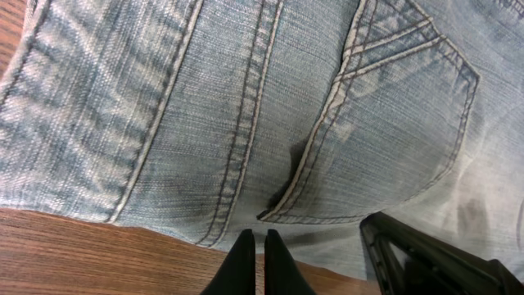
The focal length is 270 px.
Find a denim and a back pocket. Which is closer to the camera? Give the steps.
Denim: pixel (210, 118), depth ≈ 10.4 cm
Back pocket: pixel (382, 147), depth ≈ 15.0 cm
Comparison: 10.4 < 15.0
Answer: denim
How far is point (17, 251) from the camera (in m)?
0.119
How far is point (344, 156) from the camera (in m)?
0.138
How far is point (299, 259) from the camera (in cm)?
16.6
